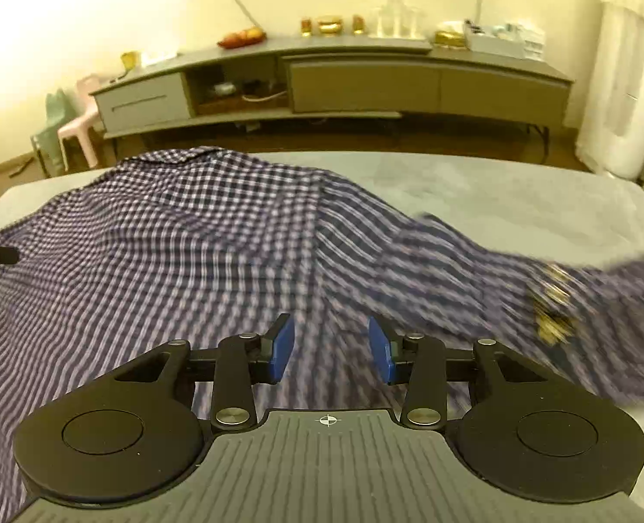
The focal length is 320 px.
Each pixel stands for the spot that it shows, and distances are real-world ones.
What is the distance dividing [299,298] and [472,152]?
122.1 centimetres

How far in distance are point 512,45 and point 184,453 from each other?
4.945 feet

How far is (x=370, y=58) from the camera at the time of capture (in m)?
0.97

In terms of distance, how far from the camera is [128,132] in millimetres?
1342

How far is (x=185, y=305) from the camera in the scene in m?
0.21

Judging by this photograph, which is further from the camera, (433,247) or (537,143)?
(537,143)

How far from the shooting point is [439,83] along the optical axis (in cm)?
97.0

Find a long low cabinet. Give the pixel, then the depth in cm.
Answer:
(369, 84), 102.7 cm

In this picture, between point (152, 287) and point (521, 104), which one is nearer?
point (152, 287)

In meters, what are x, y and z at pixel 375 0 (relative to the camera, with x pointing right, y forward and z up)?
(0.213, 1.016, 1.080)

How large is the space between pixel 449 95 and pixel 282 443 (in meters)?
1.22

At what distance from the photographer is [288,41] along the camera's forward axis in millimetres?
1108

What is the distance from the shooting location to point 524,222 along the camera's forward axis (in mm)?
240

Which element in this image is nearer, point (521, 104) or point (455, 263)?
point (455, 263)

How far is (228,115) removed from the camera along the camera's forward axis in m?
1.23

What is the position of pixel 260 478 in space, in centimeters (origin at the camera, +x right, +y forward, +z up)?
(-1.1, 4.6, -3.7)

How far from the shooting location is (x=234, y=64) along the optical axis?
1237 millimetres

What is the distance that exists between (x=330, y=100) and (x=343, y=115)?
76 mm
